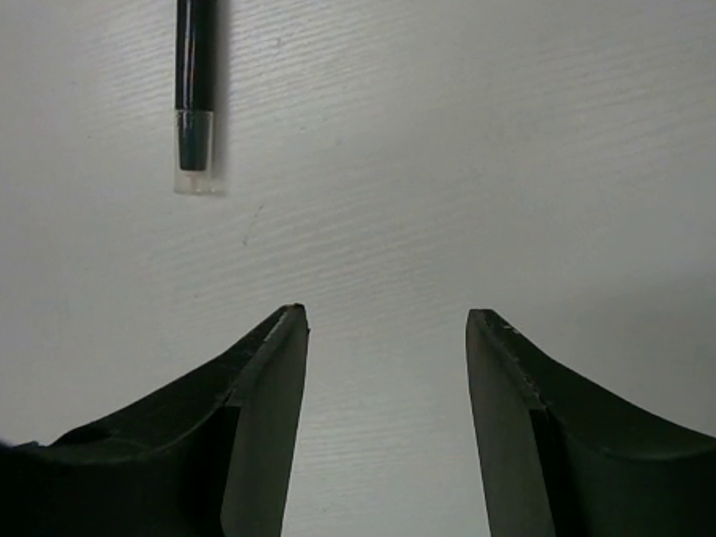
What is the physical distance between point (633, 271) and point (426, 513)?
145 mm

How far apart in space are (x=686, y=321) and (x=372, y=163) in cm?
14.5

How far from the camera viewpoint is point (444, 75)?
253 millimetres

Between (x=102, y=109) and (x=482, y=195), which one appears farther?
(x=102, y=109)

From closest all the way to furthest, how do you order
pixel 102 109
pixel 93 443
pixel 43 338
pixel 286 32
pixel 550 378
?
1. pixel 93 443
2. pixel 550 378
3. pixel 286 32
4. pixel 102 109
5. pixel 43 338

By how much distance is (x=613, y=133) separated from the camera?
243mm

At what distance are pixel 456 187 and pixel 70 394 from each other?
220 mm

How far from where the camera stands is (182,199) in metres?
0.291

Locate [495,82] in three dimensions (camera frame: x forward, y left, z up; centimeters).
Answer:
(24.9, -5.6, 7.6)

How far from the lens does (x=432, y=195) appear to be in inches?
10.41

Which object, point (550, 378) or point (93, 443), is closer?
point (93, 443)

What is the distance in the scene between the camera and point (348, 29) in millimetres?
258

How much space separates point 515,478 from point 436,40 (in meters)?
0.201

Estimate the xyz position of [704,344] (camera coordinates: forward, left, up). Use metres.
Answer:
(0.251, -0.141, -0.031)

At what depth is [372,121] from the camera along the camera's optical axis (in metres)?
0.264

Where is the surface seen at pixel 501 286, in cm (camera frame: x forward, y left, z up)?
(26.6, -6.1, -0.7)

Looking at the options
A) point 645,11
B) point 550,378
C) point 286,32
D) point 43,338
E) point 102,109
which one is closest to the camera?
point 550,378

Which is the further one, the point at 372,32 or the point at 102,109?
the point at 102,109

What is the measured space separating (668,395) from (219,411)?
0.230 m

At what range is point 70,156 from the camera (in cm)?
29.9

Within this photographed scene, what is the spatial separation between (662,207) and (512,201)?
0.059 meters

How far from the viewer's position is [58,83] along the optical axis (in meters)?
0.294

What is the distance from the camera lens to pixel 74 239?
30.8 centimetres
